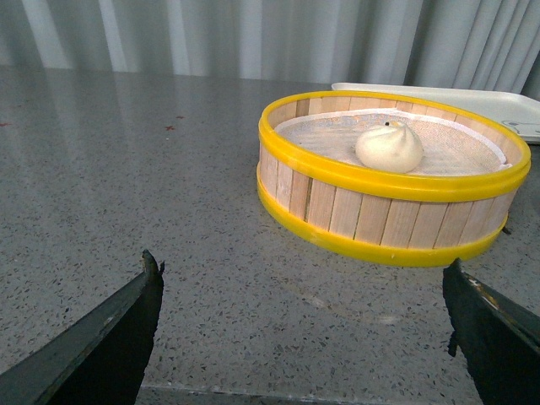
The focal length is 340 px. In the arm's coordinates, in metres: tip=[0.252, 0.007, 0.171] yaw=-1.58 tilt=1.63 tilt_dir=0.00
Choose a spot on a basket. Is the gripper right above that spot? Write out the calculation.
Basket: at (360, 213)
Spot straight below the gripper: below the image
Error right in the image ≈ 0.050 m
Error up in the image ≈ 0.108 m
Image right, in the arm's axes = (cos(yaw), sin(yaw)) = (cos(-1.58), sin(-1.58)) = (-0.009, -1.000)
Image up, in the arm's axes = (-sin(yaw), cos(yaw)) = (1.000, -0.009)
Move = error right × image right + error up × image up = 0.050 × (-0.009, -1.000) + 0.108 × (1.000, -0.009) = (0.108, -0.051) m
Target = tip + move = (0.252, 0.007) + (0.108, -0.051) = (0.360, -0.044) m
Distance to move = √(0.108² + (-0.051)²) = 0.119 m
Lined up (within 0.02 m)? 0.119 ≥ 0.02, so no
